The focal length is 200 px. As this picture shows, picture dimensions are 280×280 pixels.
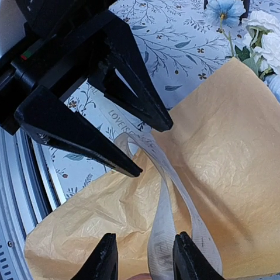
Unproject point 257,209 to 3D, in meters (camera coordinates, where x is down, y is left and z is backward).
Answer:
(0.060, -0.100, -0.143)

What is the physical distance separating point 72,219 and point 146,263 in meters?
0.091

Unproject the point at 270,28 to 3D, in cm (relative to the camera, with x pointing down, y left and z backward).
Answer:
(-15.3, -17.8, -20.2)

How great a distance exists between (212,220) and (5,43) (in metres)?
0.195

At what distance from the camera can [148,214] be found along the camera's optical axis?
0.172 meters

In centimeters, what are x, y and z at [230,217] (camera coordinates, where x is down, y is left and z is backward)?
(6.6, -7.7, -14.9)

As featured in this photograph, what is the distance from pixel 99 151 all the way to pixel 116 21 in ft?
0.256

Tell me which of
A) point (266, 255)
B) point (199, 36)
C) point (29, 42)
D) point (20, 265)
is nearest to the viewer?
point (29, 42)

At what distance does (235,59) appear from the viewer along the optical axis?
0.208m

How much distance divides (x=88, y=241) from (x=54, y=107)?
146 mm

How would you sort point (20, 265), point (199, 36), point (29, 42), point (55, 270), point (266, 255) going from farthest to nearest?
1. point (199, 36)
2. point (20, 265)
3. point (55, 270)
4. point (266, 255)
5. point (29, 42)

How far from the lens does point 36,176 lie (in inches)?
10.89

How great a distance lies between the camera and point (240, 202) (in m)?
0.146

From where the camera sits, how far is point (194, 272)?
59 mm

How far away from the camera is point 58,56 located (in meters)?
0.091

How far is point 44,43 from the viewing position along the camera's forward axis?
8.8 cm

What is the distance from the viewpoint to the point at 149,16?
0.383 metres

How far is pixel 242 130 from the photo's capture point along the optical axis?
0.508ft

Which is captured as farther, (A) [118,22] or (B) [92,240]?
(B) [92,240]

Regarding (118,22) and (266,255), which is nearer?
(118,22)

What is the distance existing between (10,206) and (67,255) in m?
0.155

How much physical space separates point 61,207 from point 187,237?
18.0 cm

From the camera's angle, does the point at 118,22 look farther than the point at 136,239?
No
